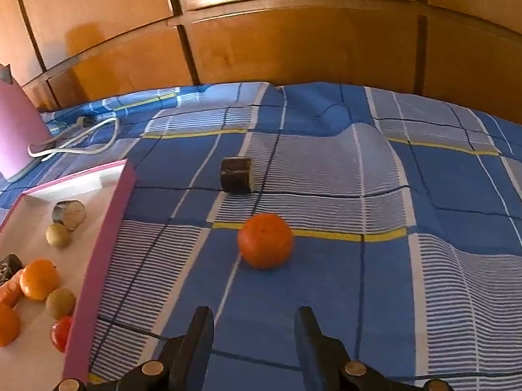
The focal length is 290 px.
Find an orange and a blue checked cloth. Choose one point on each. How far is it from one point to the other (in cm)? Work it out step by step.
Orange: pixel (265, 235), depth ~ 19.3 cm
Blue checked cloth: pixel (458, 250), depth ~ 18.6 cm
Difference in the image plane ~ 15.7 cm
Depth difference = 19.3 - 18.6 = 0.7 cm
Straight-line distance = sqrt(difference in the image plane**2 + depth difference**2) = sqrt(15.7**2 + 0.7**2) = 15.7 cm
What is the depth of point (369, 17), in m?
0.31
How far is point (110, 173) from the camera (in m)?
0.30
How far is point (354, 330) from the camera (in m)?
0.16
